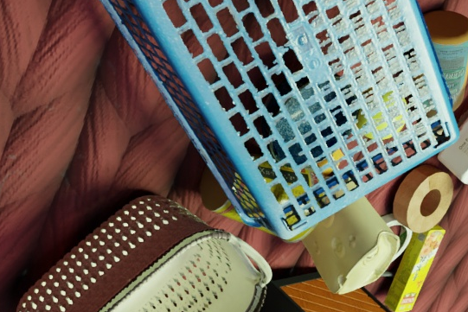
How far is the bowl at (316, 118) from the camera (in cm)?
85.4
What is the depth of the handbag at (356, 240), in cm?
98.4
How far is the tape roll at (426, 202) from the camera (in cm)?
111.7
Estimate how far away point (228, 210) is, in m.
0.830
